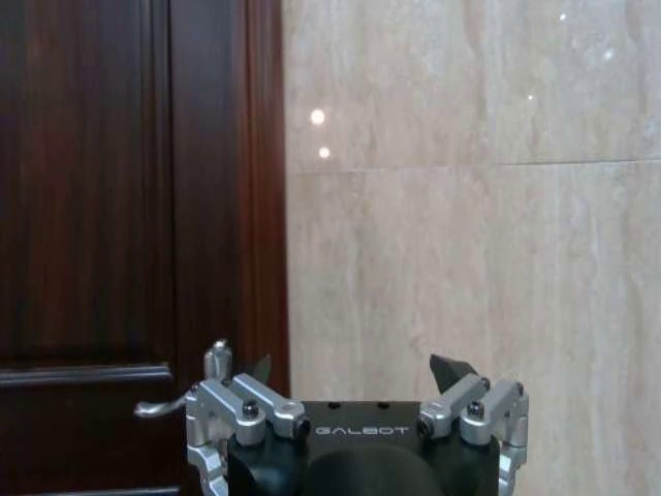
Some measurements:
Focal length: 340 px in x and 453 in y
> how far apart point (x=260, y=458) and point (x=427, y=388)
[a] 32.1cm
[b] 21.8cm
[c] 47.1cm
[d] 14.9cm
a
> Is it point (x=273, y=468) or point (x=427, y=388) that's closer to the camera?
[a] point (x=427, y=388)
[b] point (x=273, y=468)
b
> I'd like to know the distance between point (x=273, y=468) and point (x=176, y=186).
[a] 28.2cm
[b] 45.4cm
b
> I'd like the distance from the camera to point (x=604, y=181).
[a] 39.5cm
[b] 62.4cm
a
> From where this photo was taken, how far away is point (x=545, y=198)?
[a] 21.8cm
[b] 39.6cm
b
